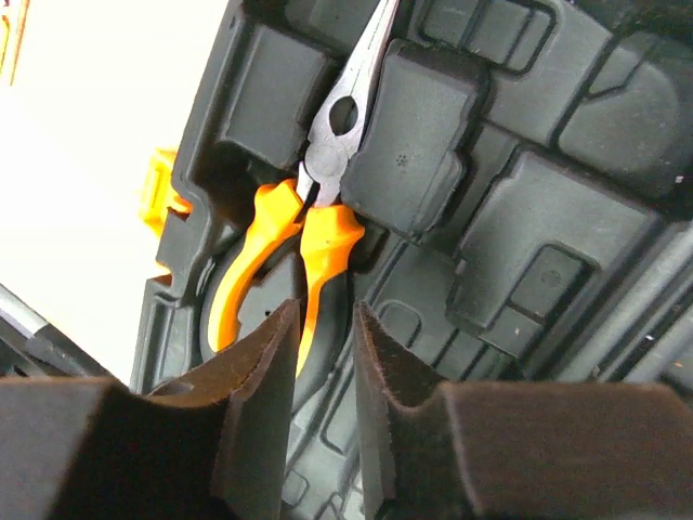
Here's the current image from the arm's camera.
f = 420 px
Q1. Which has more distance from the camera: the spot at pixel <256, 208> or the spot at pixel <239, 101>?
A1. spot at pixel <256, 208>

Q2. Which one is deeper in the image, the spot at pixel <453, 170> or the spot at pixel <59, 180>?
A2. spot at pixel <59, 180>

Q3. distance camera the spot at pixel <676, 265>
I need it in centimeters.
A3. 10

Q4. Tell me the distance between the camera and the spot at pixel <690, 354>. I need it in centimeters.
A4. 12

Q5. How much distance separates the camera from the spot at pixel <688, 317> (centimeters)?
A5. 11

